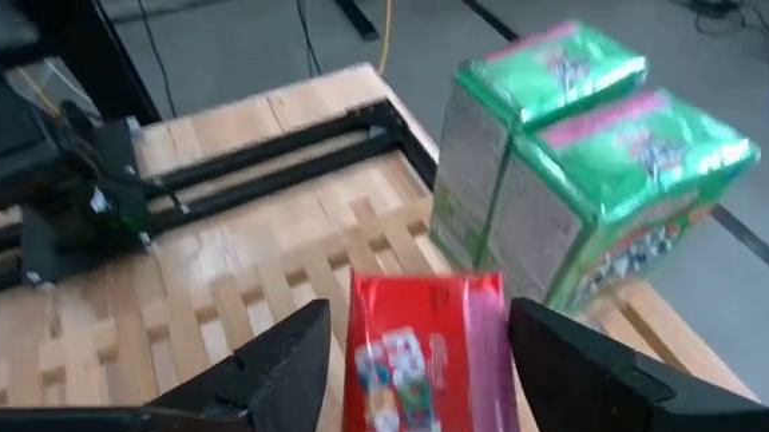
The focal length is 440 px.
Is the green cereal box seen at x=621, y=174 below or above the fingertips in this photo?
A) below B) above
B
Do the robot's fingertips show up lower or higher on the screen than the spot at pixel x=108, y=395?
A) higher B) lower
A
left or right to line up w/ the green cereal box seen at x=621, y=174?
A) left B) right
B
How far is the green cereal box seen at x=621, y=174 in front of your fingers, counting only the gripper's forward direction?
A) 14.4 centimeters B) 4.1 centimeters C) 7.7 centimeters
B
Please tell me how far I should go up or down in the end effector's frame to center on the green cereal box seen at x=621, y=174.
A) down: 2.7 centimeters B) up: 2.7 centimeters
B
